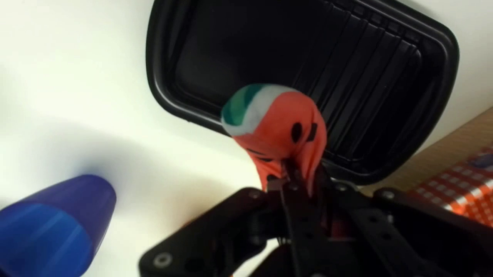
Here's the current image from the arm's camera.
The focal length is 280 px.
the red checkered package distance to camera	198 millimeters.
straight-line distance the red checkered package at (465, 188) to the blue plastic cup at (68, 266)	314 millimeters.
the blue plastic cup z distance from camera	238 millimeters.
